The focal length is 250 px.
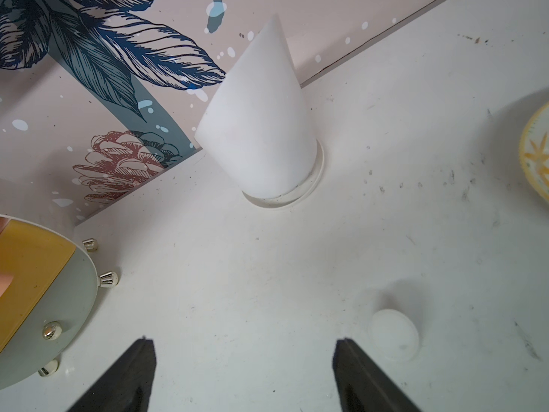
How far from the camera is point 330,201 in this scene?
0.307m

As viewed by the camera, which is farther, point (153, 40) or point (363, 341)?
point (153, 40)

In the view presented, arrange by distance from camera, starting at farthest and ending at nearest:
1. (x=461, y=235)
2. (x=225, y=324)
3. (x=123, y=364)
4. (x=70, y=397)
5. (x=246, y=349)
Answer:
(x=70, y=397), (x=225, y=324), (x=246, y=349), (x=461, y=235), (x=123, y=364)

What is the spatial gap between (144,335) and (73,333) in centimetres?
13.4

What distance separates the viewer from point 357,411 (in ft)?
0.276

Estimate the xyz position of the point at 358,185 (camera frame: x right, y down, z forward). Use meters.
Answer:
(0.092, -0.022, 0.303)

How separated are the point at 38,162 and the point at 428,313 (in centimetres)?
68.7

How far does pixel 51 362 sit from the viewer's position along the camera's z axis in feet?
1.178

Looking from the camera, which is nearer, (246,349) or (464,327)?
(464,327)

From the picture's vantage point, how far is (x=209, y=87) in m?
0.451

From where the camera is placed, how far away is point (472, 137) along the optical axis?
10.94 inches

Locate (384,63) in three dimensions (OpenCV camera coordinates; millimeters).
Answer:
(148, -183, 373)

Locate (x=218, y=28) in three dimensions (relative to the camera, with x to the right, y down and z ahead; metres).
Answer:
(-0.091, -0.262, 0.391)

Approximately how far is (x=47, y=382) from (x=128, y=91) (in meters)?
0.472

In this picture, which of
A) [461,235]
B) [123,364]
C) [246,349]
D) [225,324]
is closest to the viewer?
[123,364]

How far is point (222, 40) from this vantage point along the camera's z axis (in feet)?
1.329

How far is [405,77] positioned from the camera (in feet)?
1.135

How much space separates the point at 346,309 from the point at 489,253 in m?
0.120

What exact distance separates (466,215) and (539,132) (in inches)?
2.83

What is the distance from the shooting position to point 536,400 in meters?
0.184

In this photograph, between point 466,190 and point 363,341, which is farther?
point 466,190

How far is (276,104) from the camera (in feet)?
0.716

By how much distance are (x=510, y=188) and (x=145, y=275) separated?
1.444 feet
